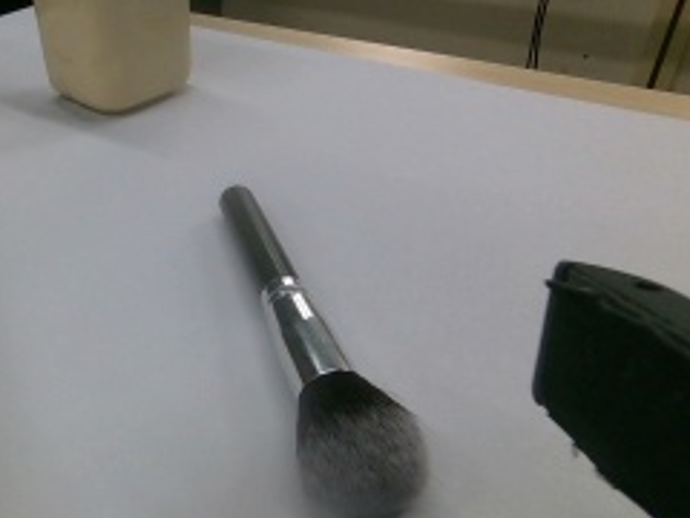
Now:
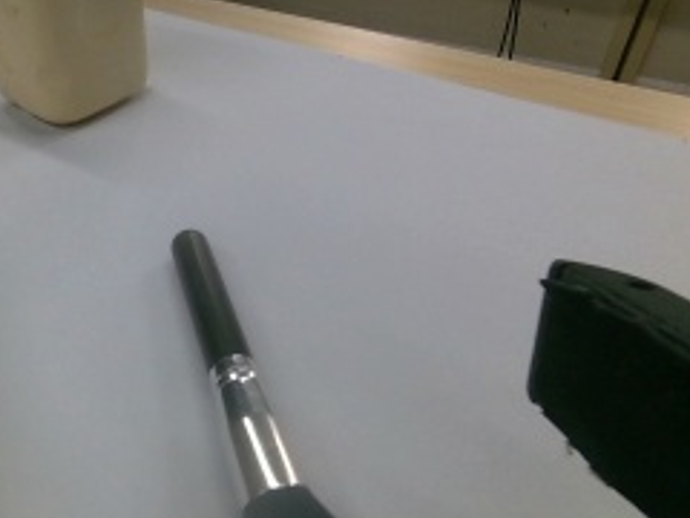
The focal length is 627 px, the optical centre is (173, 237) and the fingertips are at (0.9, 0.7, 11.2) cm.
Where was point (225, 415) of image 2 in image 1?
[278, 324]
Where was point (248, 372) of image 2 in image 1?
[298, 291]
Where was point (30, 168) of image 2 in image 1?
[80, 146]
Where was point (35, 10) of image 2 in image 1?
[94, 1]
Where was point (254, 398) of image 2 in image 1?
[304, 308]
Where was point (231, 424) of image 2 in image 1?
[284, 330]
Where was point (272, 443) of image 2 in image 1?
[324, 339]
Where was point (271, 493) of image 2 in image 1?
[324, 377]
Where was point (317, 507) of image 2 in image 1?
[368, 386]
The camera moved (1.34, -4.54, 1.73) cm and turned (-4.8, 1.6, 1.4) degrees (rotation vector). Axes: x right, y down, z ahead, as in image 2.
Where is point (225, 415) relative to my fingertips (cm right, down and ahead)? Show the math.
Match in image 1: (278, 324)
Lens distortion: small
Without the rotation = (278, 324) rotated by (4.8, -1.6, -1.4) degrees = (261, 268)
Disparity in y = 268 - 415 = -147 px
Pixels from centre = 268 - 237 = 31 px
Depth = (focal length * move down - pixels from centre * move ahead) / disparity = (627 * (-4.54) - 31 * 1.73) / (-147) = (-2846.58 - 53.63) / (-147) = -2900.21 / (-147) = 19.7 cm
Right of the camera = (x - centre x) * depth / focal length = (225 - 173) * 19.7 / 627 = 1.6 cm
Down from the camera = (y - centre y) * depth / focal length = (415 - 237) * 19.7 / 627 = 5.6 cm
Offset = (right, down, depth) - fingertips = (1.6, 5.6, 19.7) - (0.9, 0.7, 11.2) = (0.7, 4.9, 8.5) cm
Between the fingers? no
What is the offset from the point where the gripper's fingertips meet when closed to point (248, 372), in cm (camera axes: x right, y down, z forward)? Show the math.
Match in image 1: (298, 291)
Lens distortion: small
Without the rotation = (298, 291) rotated by (4.8, -1.6, -1.4) degrees = (280, 235)
Disparity in y = 235 - 372 = -137 px
Pixels from centre = 235 - 237 = -2 px
Depth = (focal length * move down - pixels from centre * move ahead) / disparity = (627 * (-4.54) - (-2) * 1.73) / (-137) = (-2846.58 - (-3.46)) / (-137) = -2843.12 / (-137) = 20.8 cm
Right of the camera = (x - centre x) * depth / focal length = (248 - 173) * 20.8 / 627 = 2.5 cm
Down from the camera = (y - centre y) * depth / focal length = (372 - 237) * 20.8 / 627 = 4.5 cm
Offset = (right, down, depth) - fingertips = (2.5, 4.5, 20.8) - (0.9, 0.7, 11.2) = (1.6, 3.8, 9.6) cm
Between the fingers? no
